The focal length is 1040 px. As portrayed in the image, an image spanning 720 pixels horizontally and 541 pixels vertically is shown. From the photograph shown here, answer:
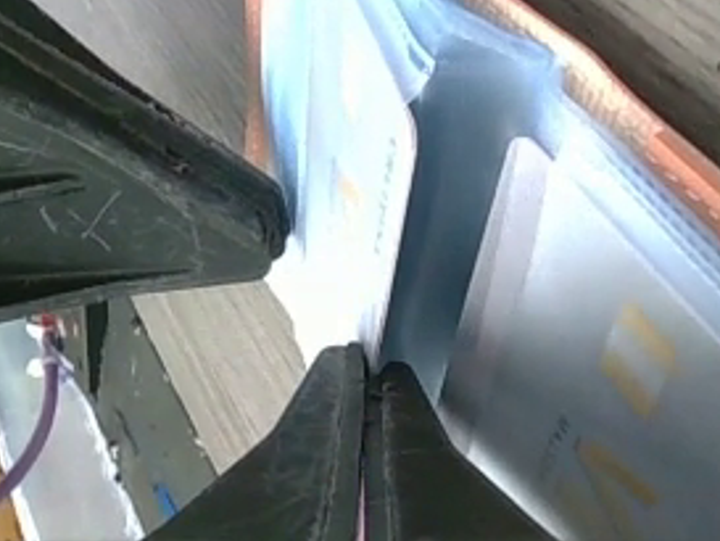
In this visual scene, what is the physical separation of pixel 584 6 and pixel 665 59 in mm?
14

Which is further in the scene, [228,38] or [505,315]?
[228,38]

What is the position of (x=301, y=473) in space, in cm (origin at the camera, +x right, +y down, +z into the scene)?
(-0.5, 1.9, 9.7)

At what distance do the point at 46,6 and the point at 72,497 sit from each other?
0.29 metres

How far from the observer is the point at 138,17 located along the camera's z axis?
0.28m

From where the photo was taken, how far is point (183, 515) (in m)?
0.09

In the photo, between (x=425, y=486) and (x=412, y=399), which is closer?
(x=425, y=486)

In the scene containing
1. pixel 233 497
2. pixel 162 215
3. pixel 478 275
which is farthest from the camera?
pixel 162 215

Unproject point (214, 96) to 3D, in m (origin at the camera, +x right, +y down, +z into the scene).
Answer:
(-0.033, -0.040, 0.239)

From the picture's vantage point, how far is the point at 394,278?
136mm

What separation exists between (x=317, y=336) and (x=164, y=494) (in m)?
0.20

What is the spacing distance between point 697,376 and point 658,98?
30mm

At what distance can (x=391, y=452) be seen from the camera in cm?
10.2

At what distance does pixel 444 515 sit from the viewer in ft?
0.29

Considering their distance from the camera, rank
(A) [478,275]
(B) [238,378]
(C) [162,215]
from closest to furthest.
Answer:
(A) [478,275] → (C) [162,215] → (B) [238,378]

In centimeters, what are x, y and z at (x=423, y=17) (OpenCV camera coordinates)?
(0.8, -3.1, 12.4)

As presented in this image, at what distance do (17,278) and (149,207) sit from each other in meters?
0.03

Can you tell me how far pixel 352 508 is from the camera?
0.09 metres

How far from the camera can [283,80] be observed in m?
0.17

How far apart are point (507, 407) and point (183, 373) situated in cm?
19.8

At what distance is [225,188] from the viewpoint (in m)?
0.18

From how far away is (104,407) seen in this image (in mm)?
423

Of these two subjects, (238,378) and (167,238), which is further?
(238,378)
